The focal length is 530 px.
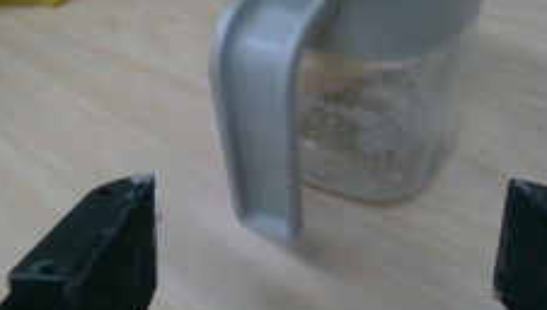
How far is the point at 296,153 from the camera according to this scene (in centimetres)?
14.6

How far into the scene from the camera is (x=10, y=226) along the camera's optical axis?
207mm

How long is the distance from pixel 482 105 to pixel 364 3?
0.11 m

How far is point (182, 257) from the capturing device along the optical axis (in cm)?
19.1

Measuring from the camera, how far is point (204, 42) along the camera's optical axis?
279 millimetres

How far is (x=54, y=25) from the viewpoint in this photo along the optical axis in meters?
0.30

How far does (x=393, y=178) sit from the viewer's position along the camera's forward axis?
0.626 ft

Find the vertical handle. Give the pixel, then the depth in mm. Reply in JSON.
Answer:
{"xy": [260, 107], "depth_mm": 139}

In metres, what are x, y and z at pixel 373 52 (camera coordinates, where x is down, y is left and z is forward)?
(-0.029, -0.028, 0.148)

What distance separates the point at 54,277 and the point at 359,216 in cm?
14.4

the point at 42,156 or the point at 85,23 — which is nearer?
the point at 42,156

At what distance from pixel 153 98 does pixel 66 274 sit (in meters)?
0.19

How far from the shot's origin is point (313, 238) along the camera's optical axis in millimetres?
191

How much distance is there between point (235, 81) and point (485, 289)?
106 mm

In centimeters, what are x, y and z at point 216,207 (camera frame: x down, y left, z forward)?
(2.0, 2.2, 20.5)

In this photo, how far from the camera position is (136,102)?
0.824 ft

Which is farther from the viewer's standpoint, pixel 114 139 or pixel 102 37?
pixel 102 37

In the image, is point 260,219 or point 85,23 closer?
point 260,219

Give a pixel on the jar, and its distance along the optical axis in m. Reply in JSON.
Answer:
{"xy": [369, 35], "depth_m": 0.144}
